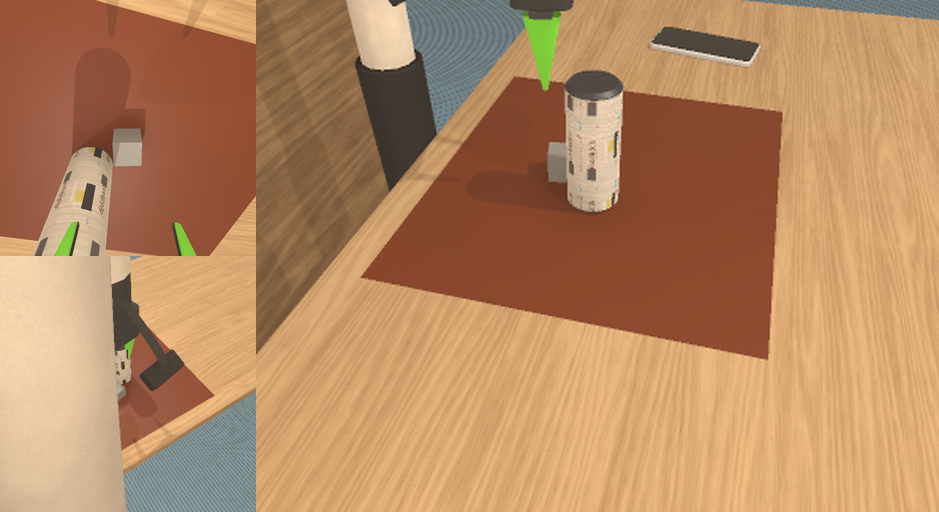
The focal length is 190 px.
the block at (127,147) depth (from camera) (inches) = 7.9
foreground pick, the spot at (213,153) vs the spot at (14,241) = spot at (213,153)
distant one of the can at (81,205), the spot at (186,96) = spot at (186,96)
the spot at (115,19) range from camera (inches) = 6.8
